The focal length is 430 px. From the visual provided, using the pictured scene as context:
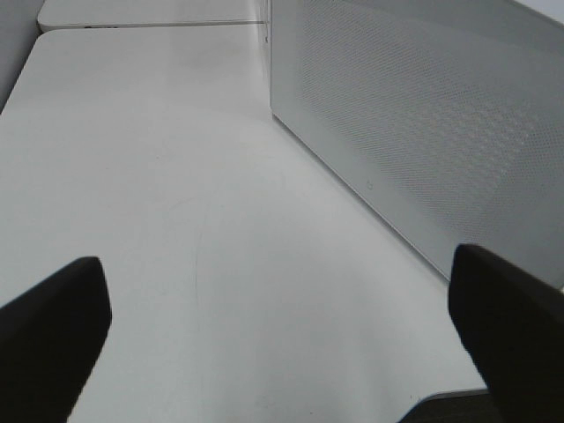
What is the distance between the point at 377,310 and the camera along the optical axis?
0.391 meters

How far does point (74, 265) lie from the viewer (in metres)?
0.110

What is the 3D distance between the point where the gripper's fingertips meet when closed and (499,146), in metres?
0.242

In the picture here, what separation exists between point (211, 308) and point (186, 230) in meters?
0.092

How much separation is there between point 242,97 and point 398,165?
27.0cm

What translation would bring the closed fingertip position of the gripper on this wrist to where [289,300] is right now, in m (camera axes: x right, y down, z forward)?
(0.008, 0.066, 0.275)

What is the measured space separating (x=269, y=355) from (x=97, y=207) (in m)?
0.241

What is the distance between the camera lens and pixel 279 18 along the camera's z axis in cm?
44.9

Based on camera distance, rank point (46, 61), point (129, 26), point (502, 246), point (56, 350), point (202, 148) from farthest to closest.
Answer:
point (129, 26) > point (46, 61) > point (202, 148) > point (502, 246) > point (56, 350)

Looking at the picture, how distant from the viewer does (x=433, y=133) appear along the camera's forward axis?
34.4 cm

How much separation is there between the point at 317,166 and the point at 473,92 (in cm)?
22.9

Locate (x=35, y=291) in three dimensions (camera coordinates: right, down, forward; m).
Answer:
(-0.054, 0.022, 0.096)

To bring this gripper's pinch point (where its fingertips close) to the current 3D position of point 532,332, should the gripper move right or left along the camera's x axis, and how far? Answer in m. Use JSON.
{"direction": "right", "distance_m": 0.051}

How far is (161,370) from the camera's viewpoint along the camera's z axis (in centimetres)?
35.5

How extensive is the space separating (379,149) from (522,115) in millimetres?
144

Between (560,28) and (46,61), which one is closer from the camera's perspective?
(560,28)

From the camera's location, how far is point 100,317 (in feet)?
0.380

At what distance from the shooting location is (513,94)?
276 mm

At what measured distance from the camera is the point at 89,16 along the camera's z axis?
0.716 metres

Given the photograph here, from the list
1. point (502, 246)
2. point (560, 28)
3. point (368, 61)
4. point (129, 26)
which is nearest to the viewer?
point (560, 28)

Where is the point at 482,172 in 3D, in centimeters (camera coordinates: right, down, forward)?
(14.8, -1.5, 32.1)

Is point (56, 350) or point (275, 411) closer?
point (56, 350)

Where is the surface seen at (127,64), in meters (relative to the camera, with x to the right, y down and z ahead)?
(-0.221, -0.184, 0.633)

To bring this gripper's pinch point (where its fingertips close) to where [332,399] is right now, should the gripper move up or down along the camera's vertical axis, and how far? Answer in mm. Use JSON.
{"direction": "down", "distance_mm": 130}

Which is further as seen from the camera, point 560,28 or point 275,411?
point 275,411

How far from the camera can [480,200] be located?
1.094 ft

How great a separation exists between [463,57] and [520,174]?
3.45 inches
